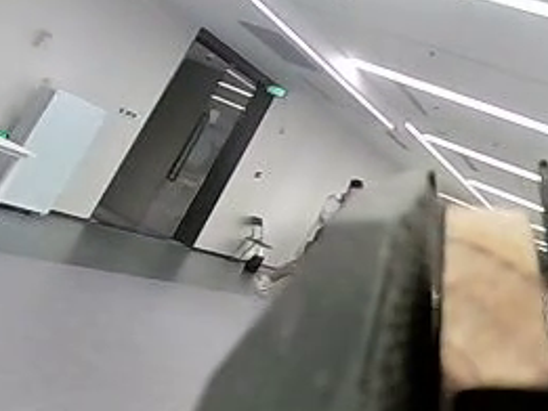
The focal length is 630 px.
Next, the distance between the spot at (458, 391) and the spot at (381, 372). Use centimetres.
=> Roughly 1.6 cm in a straight line.
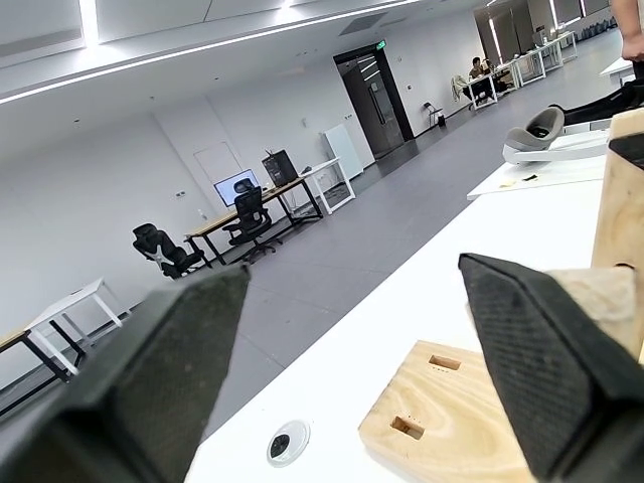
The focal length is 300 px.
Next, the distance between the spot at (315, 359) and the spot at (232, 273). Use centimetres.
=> Roughly 39.5 cm in a straight line.
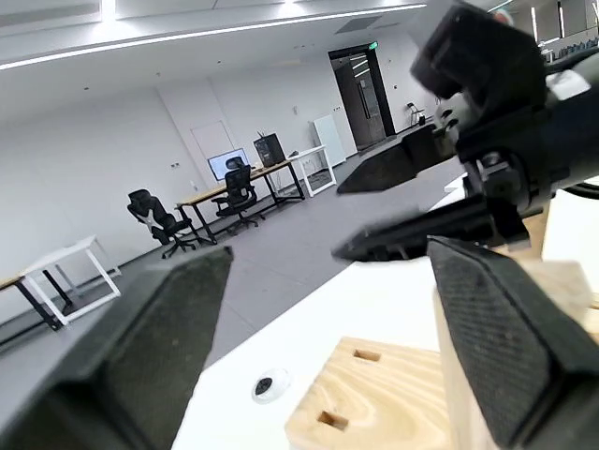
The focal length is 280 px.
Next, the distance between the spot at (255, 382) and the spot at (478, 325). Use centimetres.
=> Roughly 39.1 cm in a straight line.
